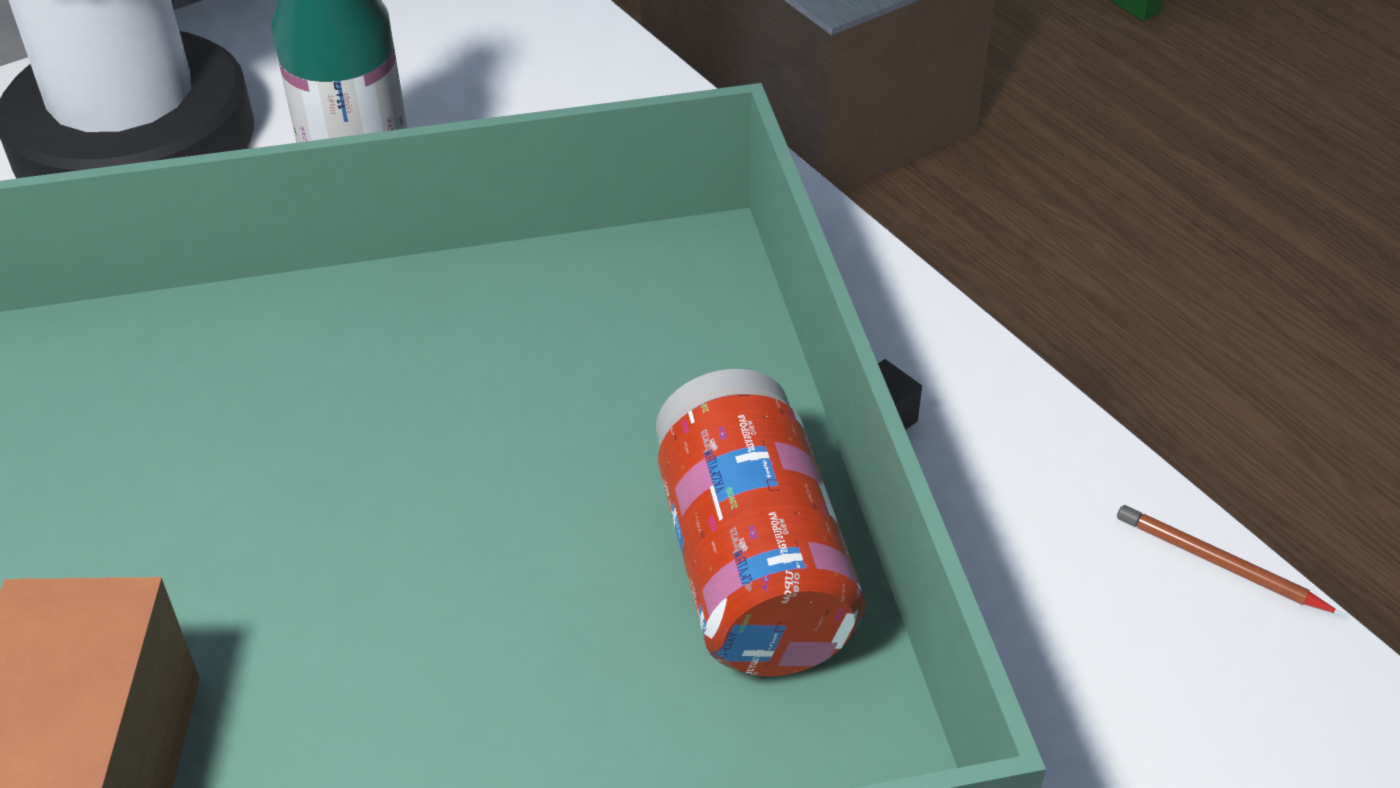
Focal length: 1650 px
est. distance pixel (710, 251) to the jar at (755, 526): 24 cm
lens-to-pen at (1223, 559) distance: 69 cm
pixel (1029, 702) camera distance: 65 cm
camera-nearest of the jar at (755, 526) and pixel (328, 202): the jar at (755, 526)
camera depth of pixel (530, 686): 65 cm
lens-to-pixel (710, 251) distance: 84 cm
